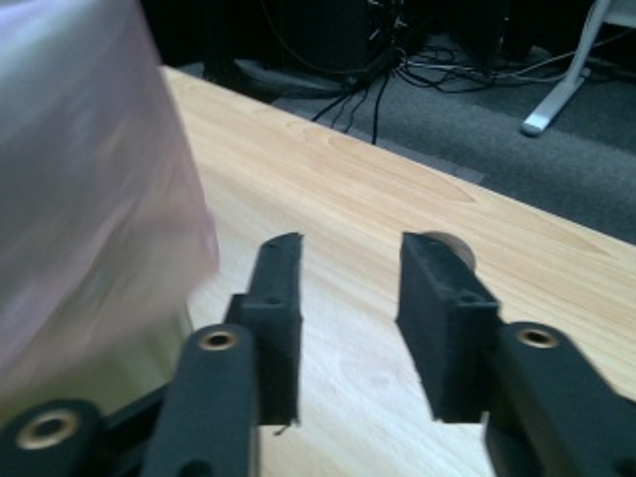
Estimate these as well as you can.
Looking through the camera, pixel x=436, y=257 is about 8.8 centimetres away.
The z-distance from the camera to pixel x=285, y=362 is 7.4 centimetres.
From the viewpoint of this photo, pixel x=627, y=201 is 123.0 centimetres away.
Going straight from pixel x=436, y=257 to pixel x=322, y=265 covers 20.6 centimetres.
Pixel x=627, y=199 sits 123.4 centimetres from the camera.
